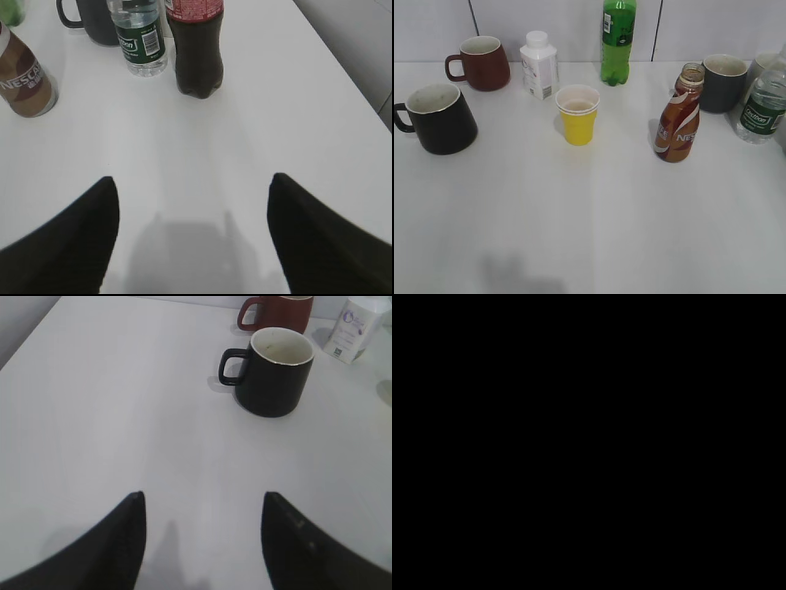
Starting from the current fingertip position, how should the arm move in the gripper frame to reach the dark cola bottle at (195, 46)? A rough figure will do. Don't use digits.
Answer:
right five millimetres, up thirty millimetres, forward two hundred thirteen millimetres
